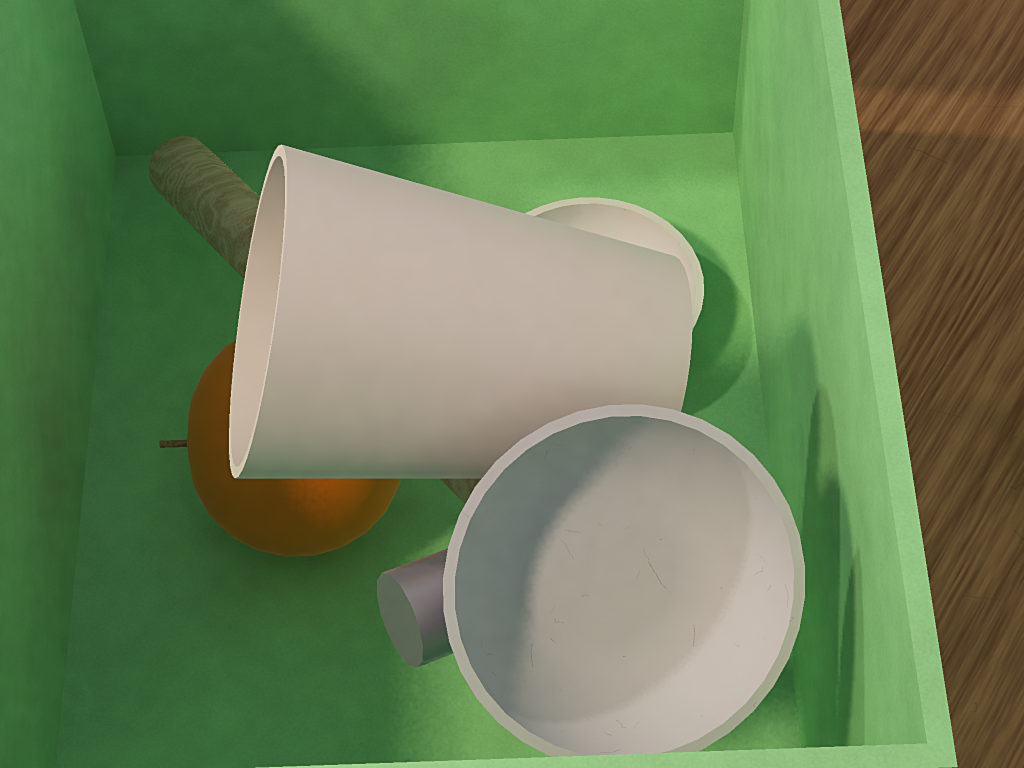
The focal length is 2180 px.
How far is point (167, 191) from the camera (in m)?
0.797
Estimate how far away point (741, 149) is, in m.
0.842
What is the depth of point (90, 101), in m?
0.827
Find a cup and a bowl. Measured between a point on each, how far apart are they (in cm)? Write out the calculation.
Cup: pixel (433, 327), depth ≈ 55.8 cm
Bowl: pixel (624, 584), depth ≈ 58.3 cm
Offset across the image ≈ 8.5 cm
Depth offset = 58.3 − 55.8 = 2.5 cm
Straight-line distance = √(offset across the image² + depth offset²) = √(8.5² + 2.5²) = 8.9 cm
